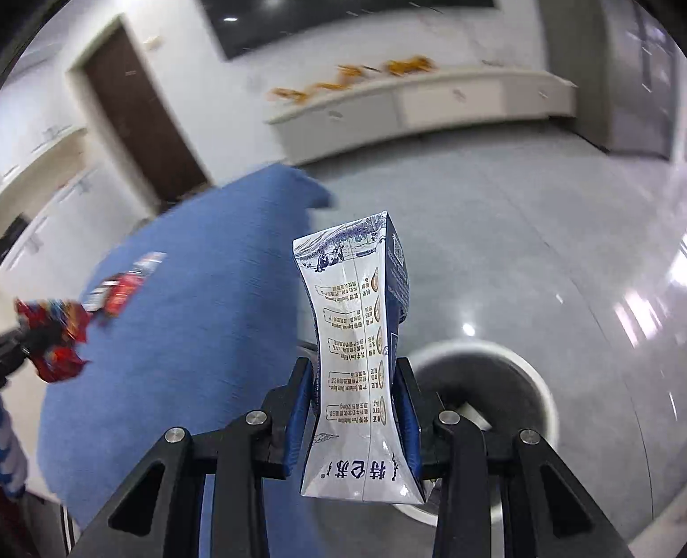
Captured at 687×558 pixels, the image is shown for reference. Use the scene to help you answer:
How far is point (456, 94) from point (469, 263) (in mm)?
961

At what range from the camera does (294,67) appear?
1.147 m

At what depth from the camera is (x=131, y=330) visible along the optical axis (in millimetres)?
265

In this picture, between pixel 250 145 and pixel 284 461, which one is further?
pixel 250 145

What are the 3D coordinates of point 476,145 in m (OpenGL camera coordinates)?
(0.686, 0.713, -1.200)

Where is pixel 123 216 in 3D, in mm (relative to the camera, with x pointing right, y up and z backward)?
(-2013, 608, -1867)

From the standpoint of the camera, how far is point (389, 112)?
1.147m

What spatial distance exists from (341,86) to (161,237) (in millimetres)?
1232

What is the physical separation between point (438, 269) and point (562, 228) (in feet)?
1.627

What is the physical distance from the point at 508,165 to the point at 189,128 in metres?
1.782

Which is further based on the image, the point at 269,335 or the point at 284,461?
the point at 269,335

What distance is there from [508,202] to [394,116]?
27.49 inches

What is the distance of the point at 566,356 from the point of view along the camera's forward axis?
0.465 m

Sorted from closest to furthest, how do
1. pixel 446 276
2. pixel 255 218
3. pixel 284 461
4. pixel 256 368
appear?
pixel 284 461 → pixel 256 368 → pixel 255 218 → pixel 446 276

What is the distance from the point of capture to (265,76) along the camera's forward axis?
45.99 inches

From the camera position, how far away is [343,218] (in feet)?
3.519

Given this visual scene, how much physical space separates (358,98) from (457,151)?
0.550 m

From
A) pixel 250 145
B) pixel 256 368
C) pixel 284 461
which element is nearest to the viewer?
pixel 284 461

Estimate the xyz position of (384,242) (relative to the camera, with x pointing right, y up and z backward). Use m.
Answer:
(0.018, 0.016, -0.118)

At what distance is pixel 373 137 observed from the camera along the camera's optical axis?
4.092ft

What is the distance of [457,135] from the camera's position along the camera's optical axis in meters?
1.318

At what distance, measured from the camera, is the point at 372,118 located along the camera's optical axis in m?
1.170

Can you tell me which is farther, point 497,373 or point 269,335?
point 497,373
